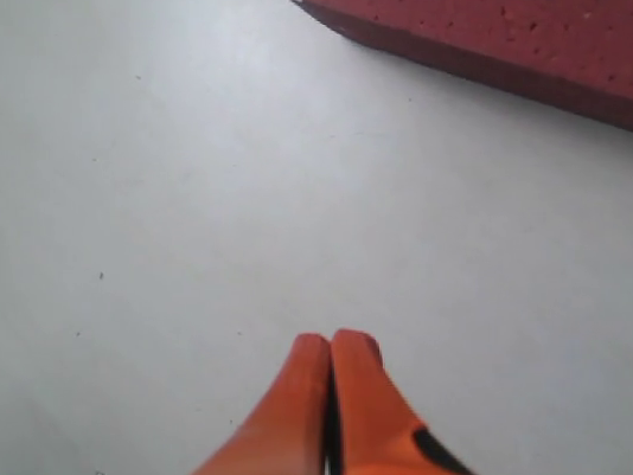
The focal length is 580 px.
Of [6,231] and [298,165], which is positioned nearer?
[298,165]

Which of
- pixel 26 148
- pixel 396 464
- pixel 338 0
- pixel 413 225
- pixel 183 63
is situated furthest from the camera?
pixel 26 148

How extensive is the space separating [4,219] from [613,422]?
1.022 feet

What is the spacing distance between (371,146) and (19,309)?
0.714 feet

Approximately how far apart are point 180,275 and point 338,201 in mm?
87

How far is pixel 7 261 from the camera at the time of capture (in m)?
0.329

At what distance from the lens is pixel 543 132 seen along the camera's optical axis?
20.5 centimetres

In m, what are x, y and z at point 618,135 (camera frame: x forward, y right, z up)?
(0.194, 0.102, 0.034)

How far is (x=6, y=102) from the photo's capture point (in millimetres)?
331

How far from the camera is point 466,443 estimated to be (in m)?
0.217

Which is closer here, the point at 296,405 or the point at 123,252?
the point at 296,405

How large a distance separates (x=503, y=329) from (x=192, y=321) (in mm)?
139

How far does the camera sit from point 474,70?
0.196 meters

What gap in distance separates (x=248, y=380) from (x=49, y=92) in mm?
188

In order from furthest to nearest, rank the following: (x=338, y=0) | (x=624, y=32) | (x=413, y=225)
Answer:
(x=413, y=225) → (x=338, y=0) → (x=624, y=32)

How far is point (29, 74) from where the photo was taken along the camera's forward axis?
1.062 feet

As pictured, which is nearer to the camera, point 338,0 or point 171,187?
point 338,0

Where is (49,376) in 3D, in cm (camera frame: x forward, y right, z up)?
(31.4, -13.9, -7.2)

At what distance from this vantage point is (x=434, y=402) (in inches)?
8.77

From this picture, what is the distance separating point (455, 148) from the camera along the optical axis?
21.9 centimetres

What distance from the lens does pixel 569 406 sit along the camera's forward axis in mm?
202

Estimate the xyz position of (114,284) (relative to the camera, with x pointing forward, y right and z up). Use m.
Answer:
(0.294, -0.099, -0.023)

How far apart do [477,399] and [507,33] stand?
5.06 inches
